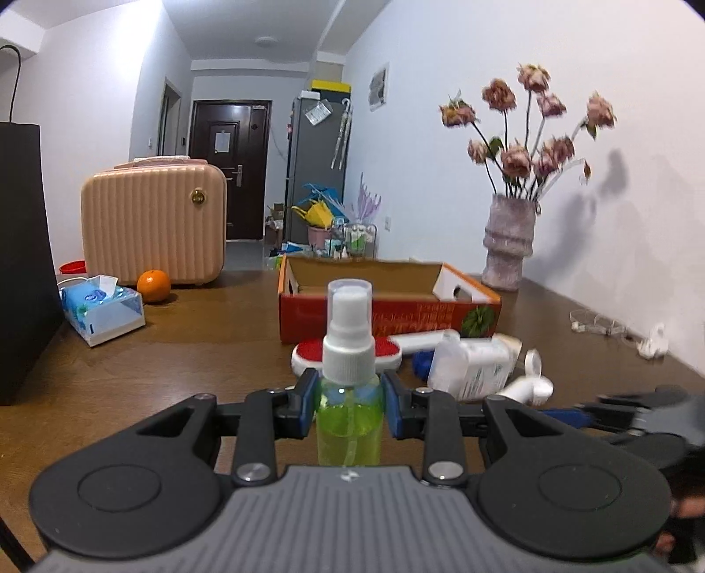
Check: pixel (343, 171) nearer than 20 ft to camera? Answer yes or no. Yes
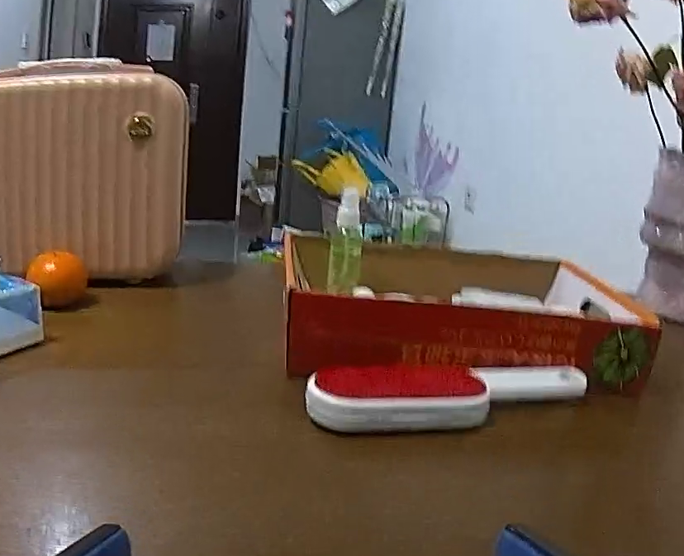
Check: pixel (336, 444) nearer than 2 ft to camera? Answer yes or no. Yes
